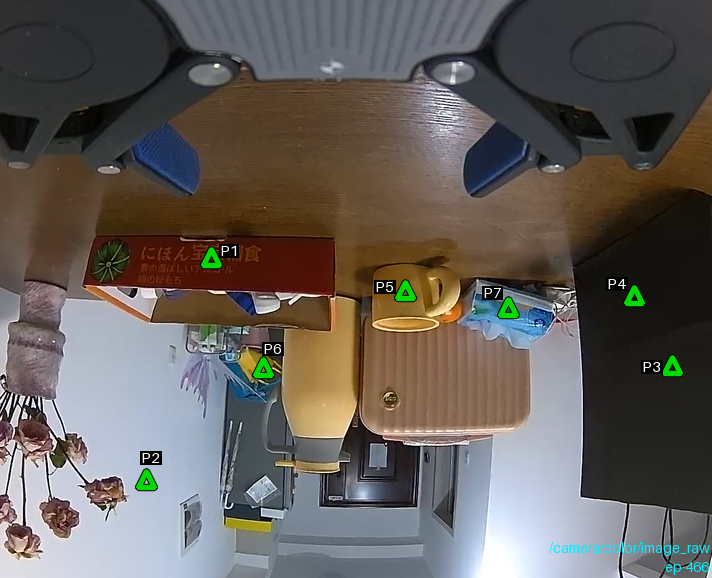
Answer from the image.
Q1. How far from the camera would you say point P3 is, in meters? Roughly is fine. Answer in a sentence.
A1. In this image, the depth of point P3 is roughly 0.34 metres.

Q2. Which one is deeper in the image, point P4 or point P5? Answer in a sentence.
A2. Between point P5 and point P4, the more distant from the lens is point P5.

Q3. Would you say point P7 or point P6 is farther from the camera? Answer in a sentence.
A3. Comparing how far point P7 and point P6 are from the camera, the farther is point P6.

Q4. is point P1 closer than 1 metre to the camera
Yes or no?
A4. Yes

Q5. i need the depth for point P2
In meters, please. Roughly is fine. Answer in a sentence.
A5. In camera coordinates, point P2 has a depth of 1.62 metres.

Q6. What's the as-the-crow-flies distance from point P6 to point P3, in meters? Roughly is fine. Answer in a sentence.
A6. As the crow flies, point P6 to point P3 is 2.77 metres.

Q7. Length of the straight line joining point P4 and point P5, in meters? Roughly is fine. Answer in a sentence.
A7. The segment joining point P4 and point P5 has a length of 0.30 metres.

